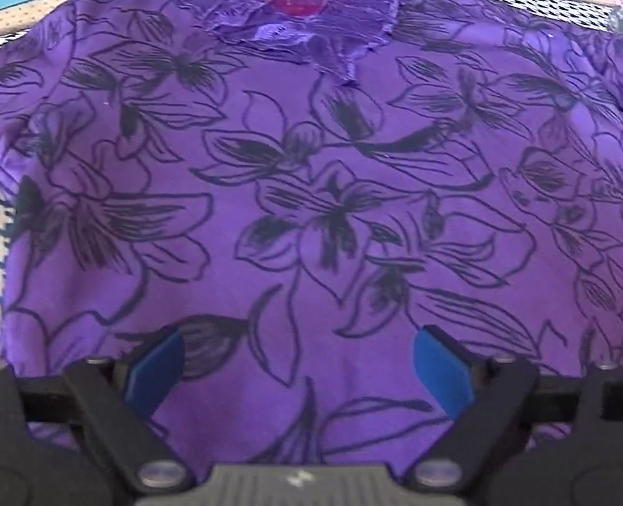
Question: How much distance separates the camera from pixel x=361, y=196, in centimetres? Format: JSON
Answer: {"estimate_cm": 24.1}

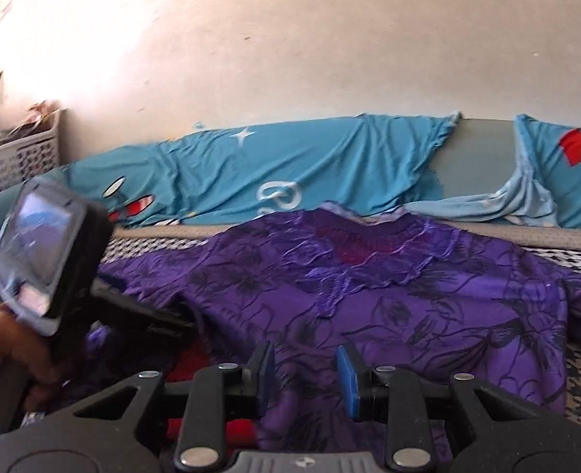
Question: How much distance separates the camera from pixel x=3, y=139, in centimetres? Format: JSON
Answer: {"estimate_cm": 66.4}

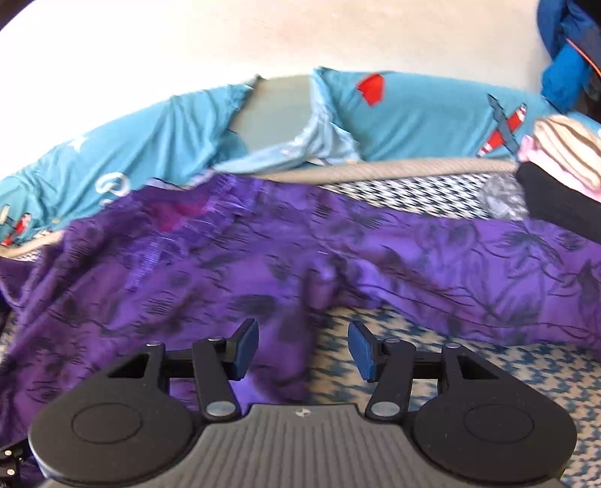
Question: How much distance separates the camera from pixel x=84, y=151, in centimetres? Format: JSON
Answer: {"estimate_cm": 37.9}

